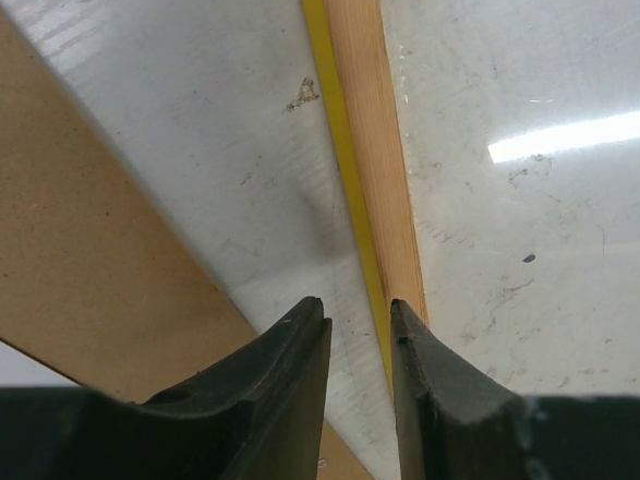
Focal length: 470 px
depth from camera for point <22, 400>
In centimetres, please.

3.6 cm

How far is point <457, 336> from me, looking through this camera? In centimetres, please.

20.5 cm

closer one? point <87, 227> / point <288, 330>

point <288, 330>

In the actual world, point <251, 38> is how far from point <457, 336>? In centimetres, please.

14.5 cm

Kindly provide the distance between point <87, 227> and point <288, 330>. In centimetres, please.

7.0 cm

Tell me the distance between the camera and point <129, 46>. In centimetres, please.

12.9 cm

What is the distance between the camera and point <224, 441>? In centimetres, please.

5.4 cm

